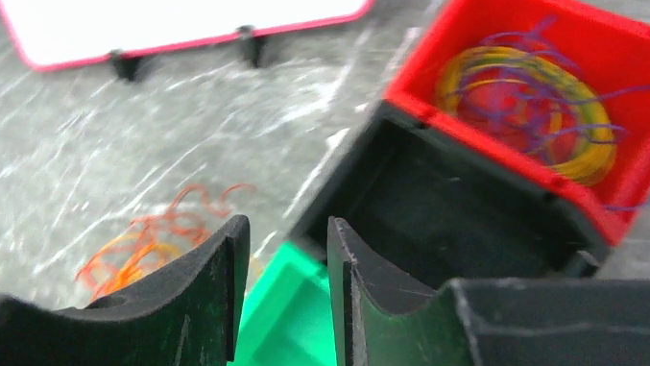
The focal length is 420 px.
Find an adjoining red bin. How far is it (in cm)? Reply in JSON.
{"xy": [626, 53], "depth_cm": 27.6}
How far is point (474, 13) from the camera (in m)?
0.318
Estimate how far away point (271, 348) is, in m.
0.353
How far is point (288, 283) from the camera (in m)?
0.319
